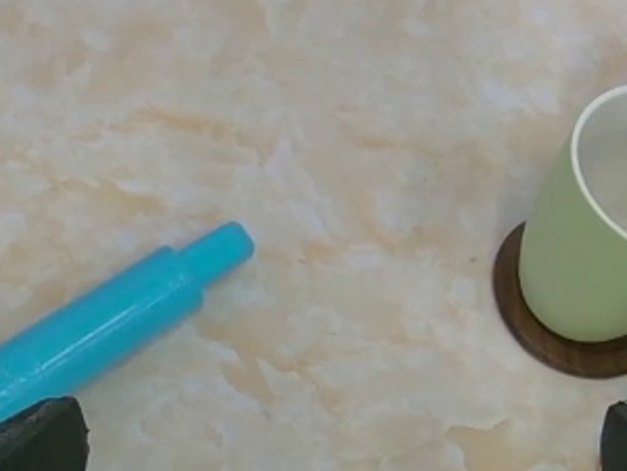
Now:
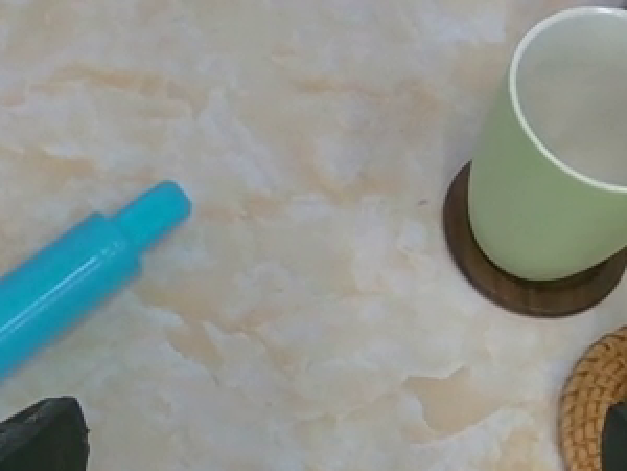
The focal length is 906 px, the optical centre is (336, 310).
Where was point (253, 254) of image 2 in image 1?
[309, 297]
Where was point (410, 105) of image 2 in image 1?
[466, 167]
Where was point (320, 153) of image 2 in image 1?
[378, 206]
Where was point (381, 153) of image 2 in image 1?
[436, 210]
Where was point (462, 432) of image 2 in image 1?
out of view
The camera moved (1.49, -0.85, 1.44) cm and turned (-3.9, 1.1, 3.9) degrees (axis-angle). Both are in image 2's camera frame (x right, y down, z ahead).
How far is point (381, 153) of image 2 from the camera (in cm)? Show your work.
Match in image 1: (436, 210)
Lens distortion: small
Corrected for the turn = (436, 210) rotated by (3.9, -1.1, -3.9) degrees = (410, 141)
Disparity in x = 410 - 381 = 29 px
Pixels from centre = 410 - 336 = 74 px
Depth = (focal length × move right - pixels from centre × move ahead) / disparity = (906 × 1.49 - 74 × 1.44) / 29 = (1349.94 - 106.56) / 29 = 1243.38 / 29 = 42.9 cm
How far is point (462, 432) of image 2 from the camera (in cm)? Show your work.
Match in image 1: out of view, so can't triangulate
Estimated depth ≈ 38.8 cm
